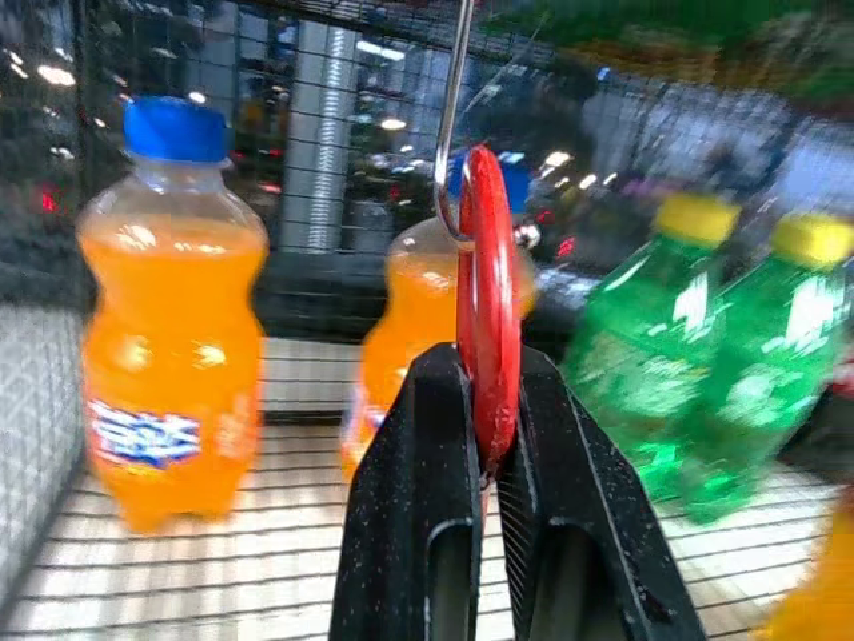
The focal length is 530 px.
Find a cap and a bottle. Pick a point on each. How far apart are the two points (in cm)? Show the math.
Cap: pixel (176, 130), depth: about 16.9 cm
Bottle: pixel (174, 246), depth: about 17.2 cm
Gap across the image: about 3.7 cm
Depth gap = 17.2 - 16.9 = 0.3 cm
Total distance = sqrt(gap across the image^2 + depth gap^2) = sqrt(3.7^2 + 0.3^2) = 3.7 cm
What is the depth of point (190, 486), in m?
0.20
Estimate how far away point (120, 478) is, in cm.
19.9
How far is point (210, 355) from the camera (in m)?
0.19
